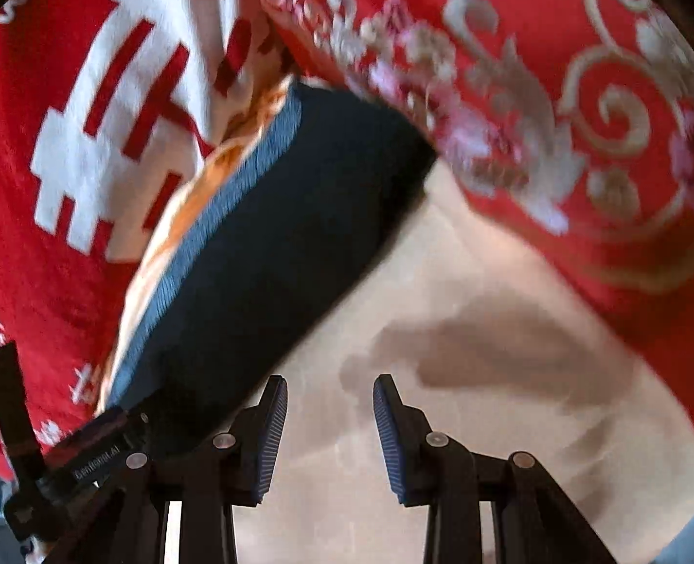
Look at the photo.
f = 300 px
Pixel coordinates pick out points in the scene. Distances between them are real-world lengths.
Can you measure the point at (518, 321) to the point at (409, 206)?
Approx. 8.0 cm
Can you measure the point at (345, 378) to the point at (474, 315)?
Approx. 7.4 cm
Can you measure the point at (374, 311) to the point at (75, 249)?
Approx. 29.4 cm
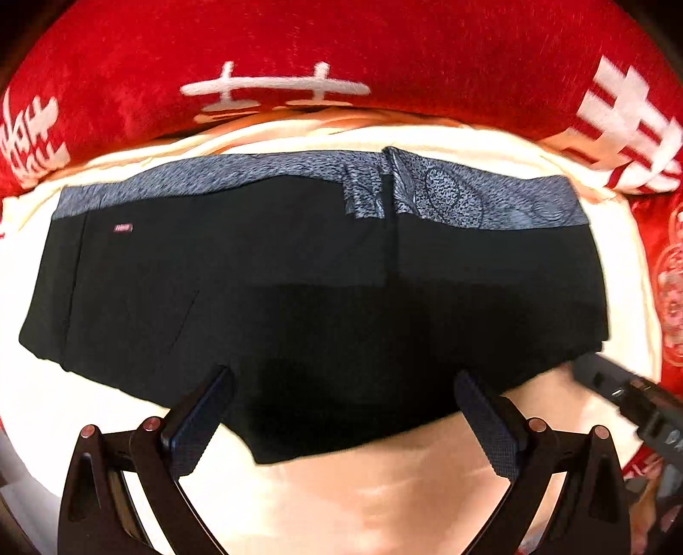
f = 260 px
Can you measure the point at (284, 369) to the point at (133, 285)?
Approx. 13.5 cm
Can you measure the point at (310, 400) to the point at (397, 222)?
Approx. 13.2 cm
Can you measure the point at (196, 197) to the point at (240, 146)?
Approx. 5.8 cm
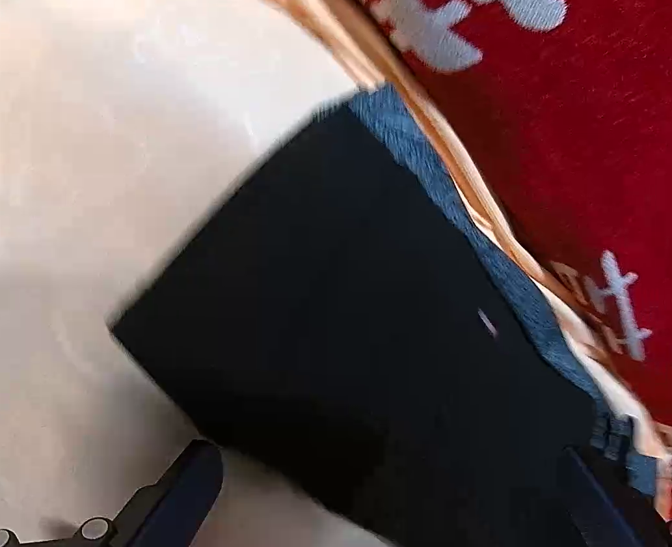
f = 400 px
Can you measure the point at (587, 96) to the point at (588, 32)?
Approx. 4.0 cm
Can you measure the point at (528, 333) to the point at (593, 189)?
Approx. 10.8 cm
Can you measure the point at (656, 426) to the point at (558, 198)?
Approx. 40.7 cm
